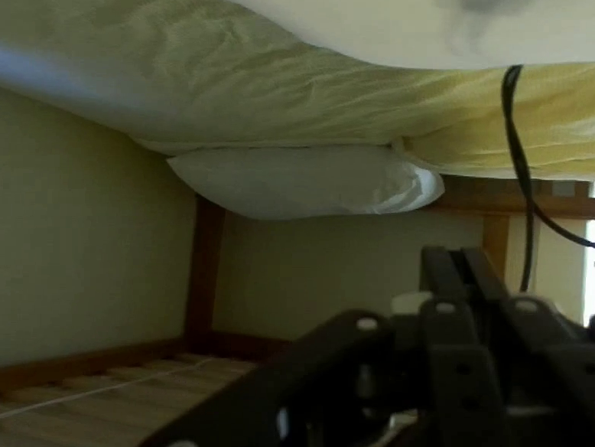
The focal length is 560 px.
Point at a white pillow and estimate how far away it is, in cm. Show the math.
Position in the image: (273, 184)
Opposite edges: (189, 185), (440, 180)
Size in the image = √((440 − 189)² + (185 − 180)²) = 251 px
True size ≈ 64.1 cm
Distance = focal length × true size ÷ size in the image = 560 × 64.1 ÷ 251 = 143.0 cm
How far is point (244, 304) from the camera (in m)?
1.736
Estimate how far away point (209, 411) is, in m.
0.094
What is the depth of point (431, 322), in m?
0.122
